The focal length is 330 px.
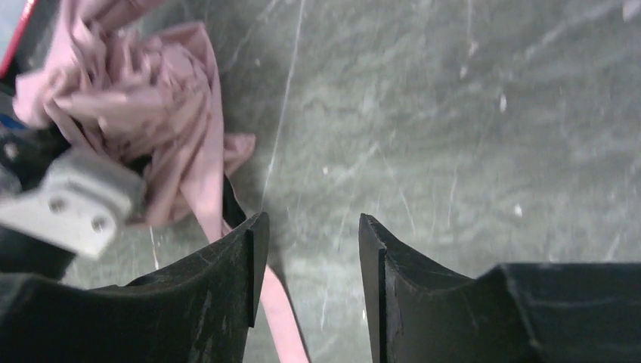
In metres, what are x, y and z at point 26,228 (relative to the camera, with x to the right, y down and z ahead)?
(-0.150, 0.024, 0.163)

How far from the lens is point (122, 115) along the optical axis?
0.697ft

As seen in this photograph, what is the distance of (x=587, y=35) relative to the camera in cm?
18.3

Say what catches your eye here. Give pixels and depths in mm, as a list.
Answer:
- umbrella (151, 98): 208 mm
- pink strap (281, 321): 287 mm

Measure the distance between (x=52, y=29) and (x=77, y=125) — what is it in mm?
272

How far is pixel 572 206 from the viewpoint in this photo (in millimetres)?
193

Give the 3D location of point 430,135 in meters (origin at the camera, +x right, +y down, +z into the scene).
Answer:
(0.071, -0.030, 0.223)

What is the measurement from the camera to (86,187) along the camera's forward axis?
162mm

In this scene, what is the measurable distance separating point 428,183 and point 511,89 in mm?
77

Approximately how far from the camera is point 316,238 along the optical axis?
26.6 centimetres

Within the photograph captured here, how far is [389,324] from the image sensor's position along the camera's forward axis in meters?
0.080

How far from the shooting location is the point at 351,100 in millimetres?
243

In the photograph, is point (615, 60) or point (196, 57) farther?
point (196, 57)

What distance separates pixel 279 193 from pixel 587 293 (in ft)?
0.830

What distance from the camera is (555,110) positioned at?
19.2cm

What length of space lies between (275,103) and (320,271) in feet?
0.465

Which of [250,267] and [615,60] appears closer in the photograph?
[250,267]

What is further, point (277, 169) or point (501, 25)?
point (277, 169)
